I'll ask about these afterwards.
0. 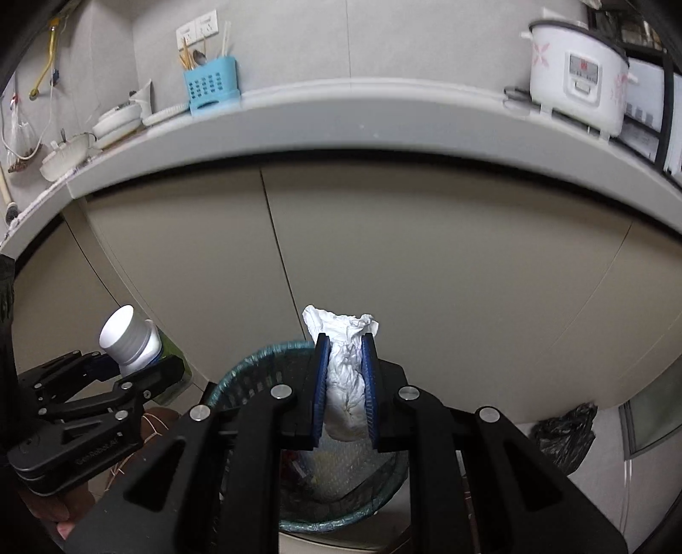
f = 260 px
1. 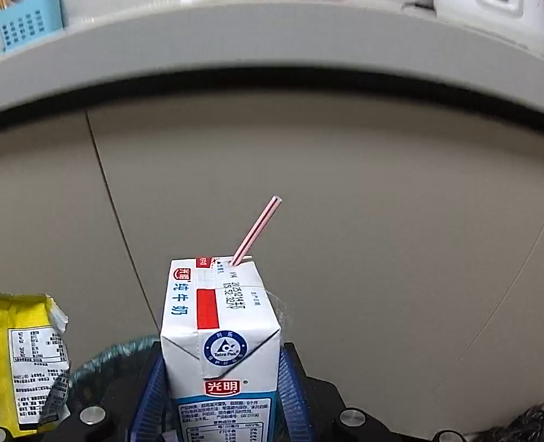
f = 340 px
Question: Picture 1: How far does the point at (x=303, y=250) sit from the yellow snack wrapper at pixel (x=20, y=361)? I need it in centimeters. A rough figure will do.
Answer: I get 22 cm.

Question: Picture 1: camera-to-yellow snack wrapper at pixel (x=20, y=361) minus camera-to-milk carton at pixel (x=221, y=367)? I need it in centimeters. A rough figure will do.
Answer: by 3 cm

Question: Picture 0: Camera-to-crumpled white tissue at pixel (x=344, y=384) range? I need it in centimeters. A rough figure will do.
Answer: It's 11 cm away.

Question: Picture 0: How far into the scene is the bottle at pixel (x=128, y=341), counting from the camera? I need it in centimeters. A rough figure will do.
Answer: About 11 cm from the camera.

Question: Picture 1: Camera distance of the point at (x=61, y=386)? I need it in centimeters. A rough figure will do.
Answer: It's 15 cm away.

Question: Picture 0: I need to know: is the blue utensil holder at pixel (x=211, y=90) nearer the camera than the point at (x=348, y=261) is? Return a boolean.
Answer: false

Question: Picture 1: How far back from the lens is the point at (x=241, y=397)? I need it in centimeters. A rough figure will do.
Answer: About 11 cm.

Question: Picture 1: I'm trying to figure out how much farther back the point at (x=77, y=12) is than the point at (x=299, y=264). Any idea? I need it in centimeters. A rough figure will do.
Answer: Around 29 cm, I think.

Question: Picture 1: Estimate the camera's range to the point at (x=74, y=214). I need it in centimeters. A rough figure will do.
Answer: It's 26 cm away.

